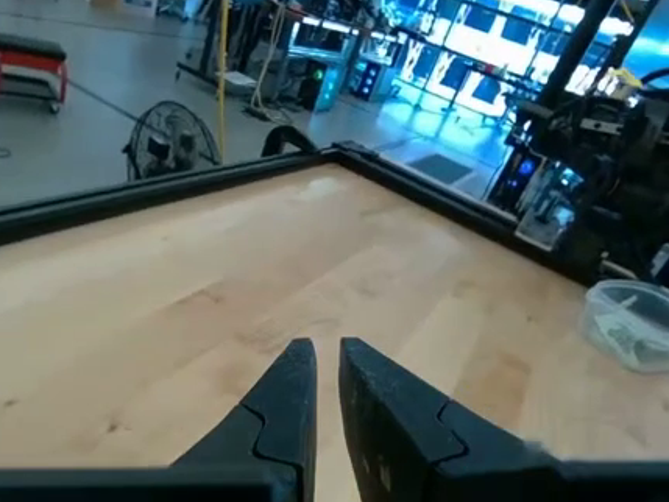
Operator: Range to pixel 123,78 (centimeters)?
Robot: 395.3 cm
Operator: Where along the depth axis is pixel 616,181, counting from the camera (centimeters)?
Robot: 64.4 cm
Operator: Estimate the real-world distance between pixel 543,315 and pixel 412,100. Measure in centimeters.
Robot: 478.1 cm
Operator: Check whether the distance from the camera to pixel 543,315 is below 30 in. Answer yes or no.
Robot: yes
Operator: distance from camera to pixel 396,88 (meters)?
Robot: 5.054 m
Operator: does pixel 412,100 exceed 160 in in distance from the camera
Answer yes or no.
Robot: yes
